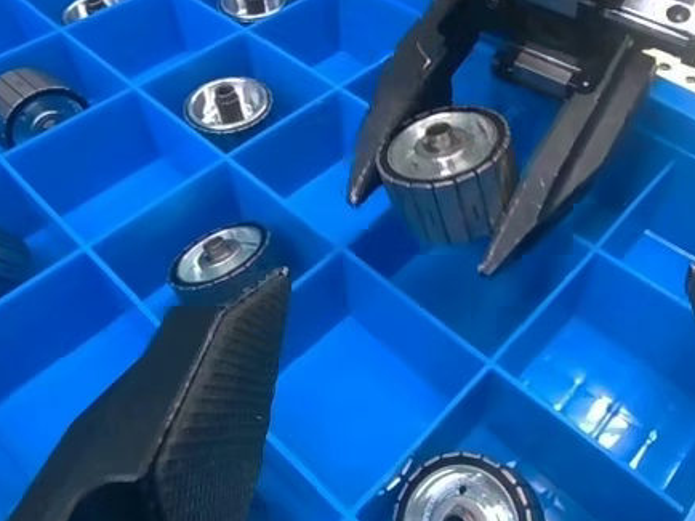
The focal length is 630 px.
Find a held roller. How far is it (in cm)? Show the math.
Location: (442, 170)
Opposite edges: (438, 110), (456, 243)
Span in the image = √((456 − 438)² + (243 − 110)²) = 134 px
Real span ≈ 3.6 cm
Depth = focal length × real span / span in the image = 630 × 3.6 / 134 = 16.9 cm
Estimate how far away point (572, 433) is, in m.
0.16
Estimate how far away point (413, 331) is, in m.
0.19
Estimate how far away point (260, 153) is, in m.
0.23
